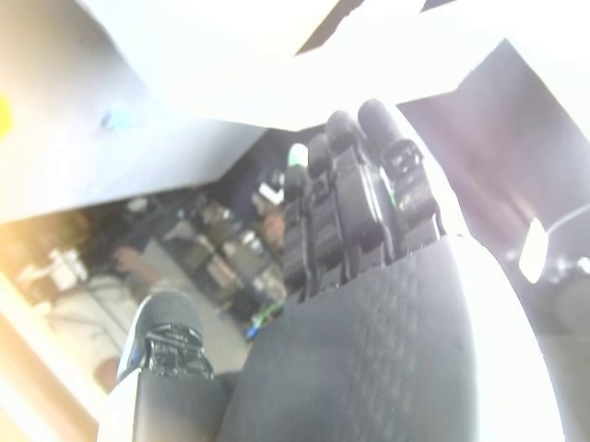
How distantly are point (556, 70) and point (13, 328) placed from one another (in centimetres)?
86.2

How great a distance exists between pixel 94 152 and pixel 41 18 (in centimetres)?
19.2

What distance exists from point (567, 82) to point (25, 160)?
0.604m

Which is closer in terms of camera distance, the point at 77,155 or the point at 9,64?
the point at 9,64

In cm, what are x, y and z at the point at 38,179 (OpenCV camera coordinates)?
(-32.0, -6.5, 34.4)

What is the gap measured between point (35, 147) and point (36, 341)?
37.8 centimetres

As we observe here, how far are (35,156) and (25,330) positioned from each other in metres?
0.361

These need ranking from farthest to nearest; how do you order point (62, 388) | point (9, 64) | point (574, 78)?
point (62, 388) > point (574, 78) > point (9, 64)

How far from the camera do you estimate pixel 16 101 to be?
24.9 cm

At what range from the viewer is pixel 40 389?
45.9 cm

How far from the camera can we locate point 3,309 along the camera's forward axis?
49.1 centimetres

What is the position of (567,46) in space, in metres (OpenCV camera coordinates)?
(0.269, -0.202, 0.315)

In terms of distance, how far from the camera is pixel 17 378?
447 mm

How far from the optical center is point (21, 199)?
0.352m

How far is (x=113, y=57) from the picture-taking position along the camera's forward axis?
0.281 metres

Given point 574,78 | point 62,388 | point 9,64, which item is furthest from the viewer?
point 62,388

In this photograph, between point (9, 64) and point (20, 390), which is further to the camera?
point (20, 390)

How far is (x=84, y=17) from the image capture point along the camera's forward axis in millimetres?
231

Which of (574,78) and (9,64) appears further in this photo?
(574,78)

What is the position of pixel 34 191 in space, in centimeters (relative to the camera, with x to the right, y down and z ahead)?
(-33.7, -5.2, 35.7)

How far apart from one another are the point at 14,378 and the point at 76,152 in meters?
0.373

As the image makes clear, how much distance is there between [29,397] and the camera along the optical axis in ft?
1.457

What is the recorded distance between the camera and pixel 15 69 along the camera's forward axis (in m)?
0.226
